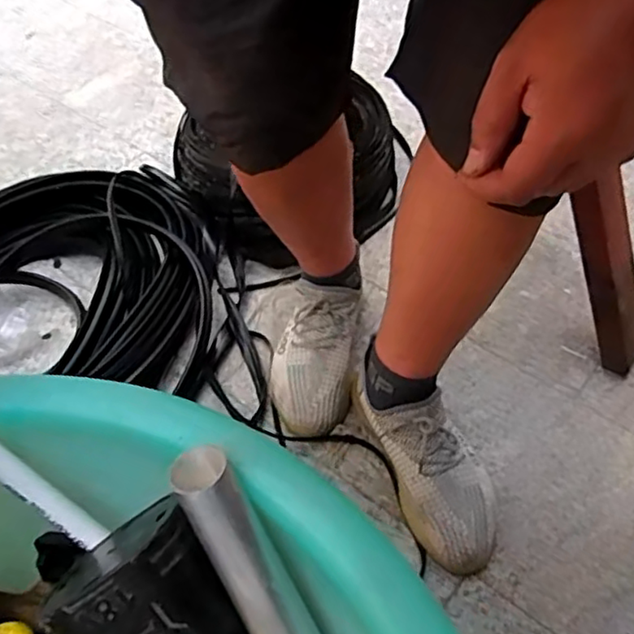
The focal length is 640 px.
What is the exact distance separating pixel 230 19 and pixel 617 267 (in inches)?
24.31

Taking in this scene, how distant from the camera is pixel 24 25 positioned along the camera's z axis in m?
1.561

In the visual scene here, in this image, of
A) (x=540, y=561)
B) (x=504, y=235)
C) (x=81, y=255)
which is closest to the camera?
(x=504, y=235)

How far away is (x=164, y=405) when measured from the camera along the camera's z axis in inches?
8.62

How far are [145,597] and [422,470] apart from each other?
0.582 meters

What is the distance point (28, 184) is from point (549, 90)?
36.89 inches

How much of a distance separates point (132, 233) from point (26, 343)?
0.237 metres

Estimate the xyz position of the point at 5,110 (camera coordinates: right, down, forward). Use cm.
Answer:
(-65.8, -43.8, 136.7)

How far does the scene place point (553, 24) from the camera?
36.8cm

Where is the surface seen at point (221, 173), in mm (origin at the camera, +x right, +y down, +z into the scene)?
(-147, -222, 995)

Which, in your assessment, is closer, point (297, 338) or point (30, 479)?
point (30, 479)

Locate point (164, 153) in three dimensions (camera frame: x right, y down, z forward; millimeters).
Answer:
(-294, -317, 1246)

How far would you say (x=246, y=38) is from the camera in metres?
0.454

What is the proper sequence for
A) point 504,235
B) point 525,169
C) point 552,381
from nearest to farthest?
point 525,169 → point 504,235 → point 552,381

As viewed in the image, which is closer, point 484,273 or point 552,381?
point 484,273

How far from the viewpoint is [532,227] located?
553 millimetres

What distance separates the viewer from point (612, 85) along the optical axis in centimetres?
35.7

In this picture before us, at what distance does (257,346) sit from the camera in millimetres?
936

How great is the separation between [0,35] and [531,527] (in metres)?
1.591

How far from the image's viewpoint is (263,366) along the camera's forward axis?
91.8 cm

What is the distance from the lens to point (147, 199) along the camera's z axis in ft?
3.491

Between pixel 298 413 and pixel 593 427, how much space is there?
1.318 ft

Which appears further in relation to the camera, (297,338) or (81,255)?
(81,255)
